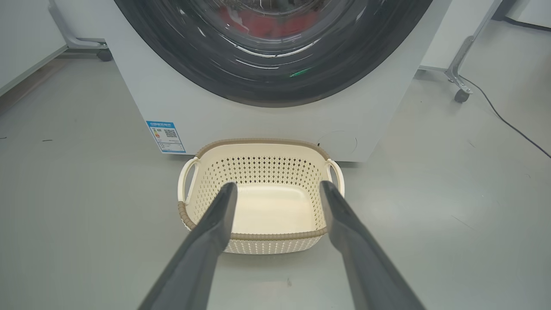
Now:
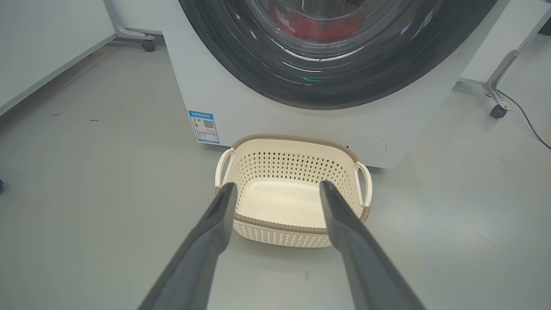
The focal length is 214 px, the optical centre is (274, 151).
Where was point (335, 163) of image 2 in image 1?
[307, 162]
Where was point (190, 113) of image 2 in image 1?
[148, 123]
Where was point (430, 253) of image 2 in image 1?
[409, 242]
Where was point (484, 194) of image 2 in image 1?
[455, 177]
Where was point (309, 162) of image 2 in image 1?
[281, 164]
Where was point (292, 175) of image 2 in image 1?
[265, 179]
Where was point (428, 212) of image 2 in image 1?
[404, 200]
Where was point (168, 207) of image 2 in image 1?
[133, 228]
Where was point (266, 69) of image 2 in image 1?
[221, 69]
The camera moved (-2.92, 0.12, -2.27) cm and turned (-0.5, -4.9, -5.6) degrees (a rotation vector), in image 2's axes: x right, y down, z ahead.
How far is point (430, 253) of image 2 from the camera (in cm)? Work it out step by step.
Same point in image 1: (409, 242)
Lens distortion: small
Corrected for the turn = (409, 242) rotated by (0.5, 4.9, 5.6) degrees = (425, 259)
Parallax in y = 259 − 253 = 6 px, too small to triangulate
Depth by eye ≈ 45.5 cm
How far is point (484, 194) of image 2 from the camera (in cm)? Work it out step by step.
Same point in image 1: (455, 177)
Lens distortion: too large to triangulate
Depth by eye ≈ 57.3 cm
